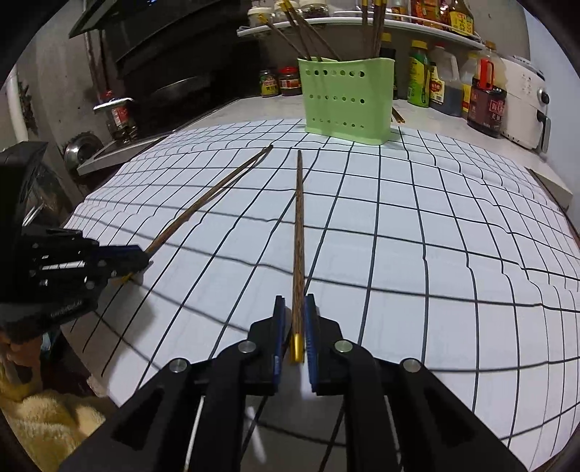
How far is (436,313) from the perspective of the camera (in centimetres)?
11.4

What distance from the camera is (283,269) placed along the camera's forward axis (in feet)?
0.499

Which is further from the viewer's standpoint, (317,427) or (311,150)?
(311,150)

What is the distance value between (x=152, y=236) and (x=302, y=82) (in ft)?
1.004

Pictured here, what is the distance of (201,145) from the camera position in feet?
1.165

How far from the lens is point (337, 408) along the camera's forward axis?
0.090 meters

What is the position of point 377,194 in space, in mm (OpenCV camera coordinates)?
(82, -53, 203)

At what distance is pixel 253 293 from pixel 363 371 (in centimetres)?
9.4

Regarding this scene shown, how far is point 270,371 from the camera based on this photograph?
0.066 metres

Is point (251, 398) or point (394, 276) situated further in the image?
point (394, 276)

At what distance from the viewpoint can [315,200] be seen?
20.3cm

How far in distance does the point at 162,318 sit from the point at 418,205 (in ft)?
0.776

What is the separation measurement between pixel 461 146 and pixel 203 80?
2.633 feet

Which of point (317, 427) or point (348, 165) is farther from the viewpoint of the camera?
point (348, 165)

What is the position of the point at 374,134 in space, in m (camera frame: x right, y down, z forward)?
(0.119, -0.165, 0.280)

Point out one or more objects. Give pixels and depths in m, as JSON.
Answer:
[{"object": "green holder", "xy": [349, 97], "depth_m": 0.257}]

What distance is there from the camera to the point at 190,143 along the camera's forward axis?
38.5 centimetres

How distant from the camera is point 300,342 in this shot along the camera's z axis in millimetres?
113
